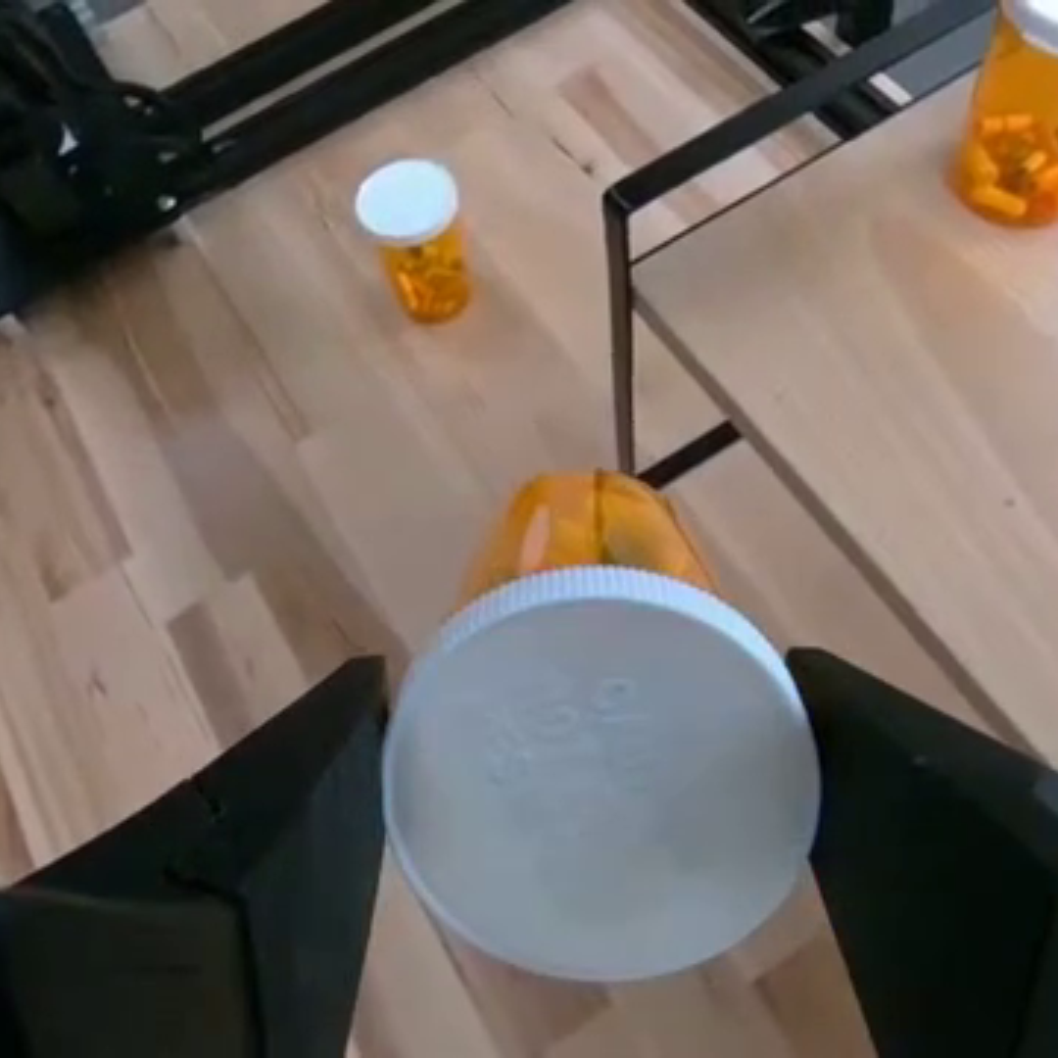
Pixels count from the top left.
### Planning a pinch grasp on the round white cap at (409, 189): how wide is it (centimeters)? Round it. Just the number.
4

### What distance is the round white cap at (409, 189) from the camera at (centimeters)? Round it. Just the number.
42

